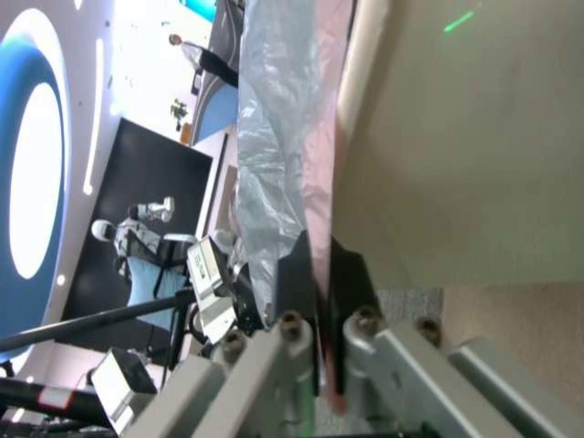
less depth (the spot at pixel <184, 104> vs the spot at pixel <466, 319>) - The spot at pixel <466, 319>
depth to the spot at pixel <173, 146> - 18 feet
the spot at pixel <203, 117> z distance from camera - 17 feet
